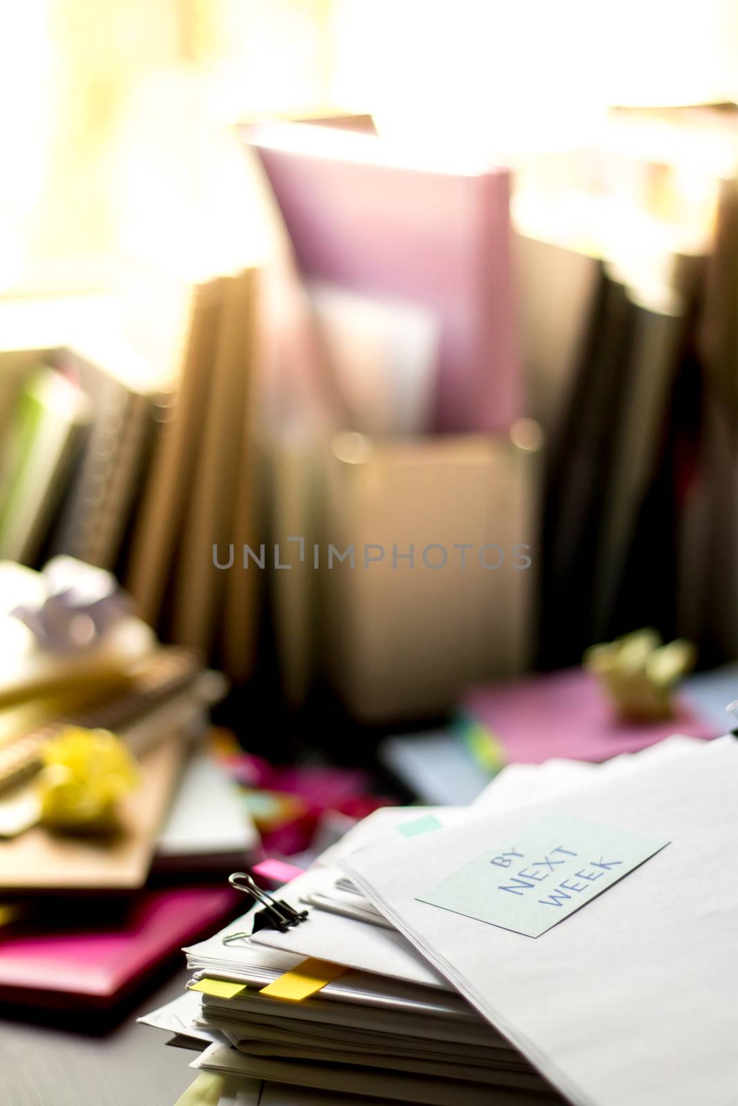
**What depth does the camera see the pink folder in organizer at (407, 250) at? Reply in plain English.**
Along the camera's viewing axis, the pink folder in organizer at (407, 250) is 38.2 in out.

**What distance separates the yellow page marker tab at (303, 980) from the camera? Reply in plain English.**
Looking through the camera, the yellow page marker tab at (303, 980) is about 21.2 in away.

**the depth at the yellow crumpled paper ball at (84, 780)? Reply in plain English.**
The yellow crumpled paper ball at (84, 780) has a depth from the camera of 29.0 in.

